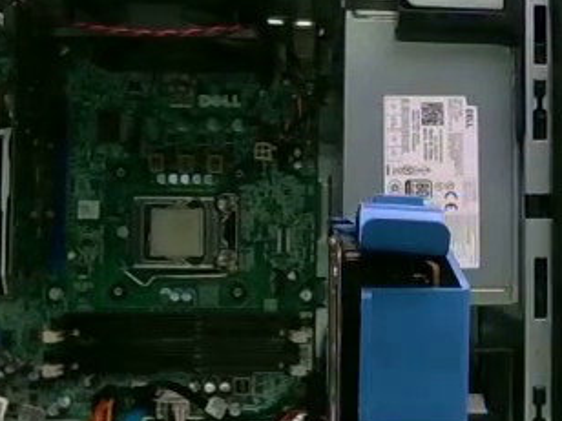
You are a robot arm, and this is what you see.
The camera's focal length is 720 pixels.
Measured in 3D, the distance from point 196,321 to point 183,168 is 9.6cm.
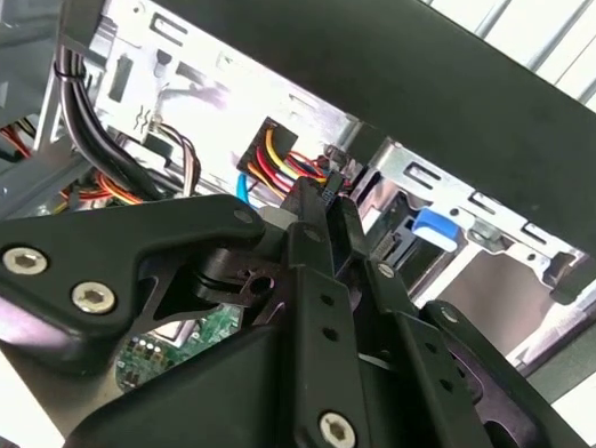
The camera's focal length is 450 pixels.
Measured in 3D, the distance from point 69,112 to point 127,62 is 7.4cm.
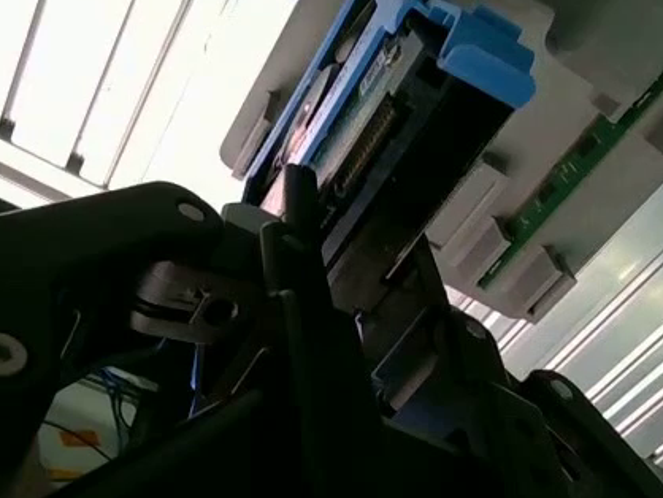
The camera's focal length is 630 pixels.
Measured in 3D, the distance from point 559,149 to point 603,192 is 3.8cm.
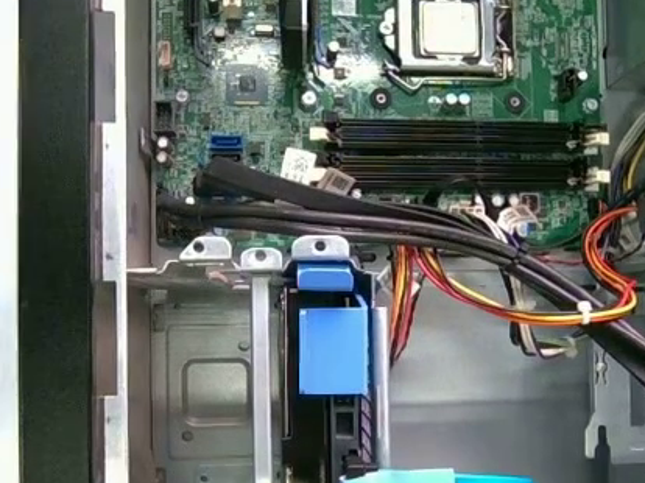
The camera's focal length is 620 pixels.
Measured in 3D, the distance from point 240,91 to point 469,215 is 13.8cm.
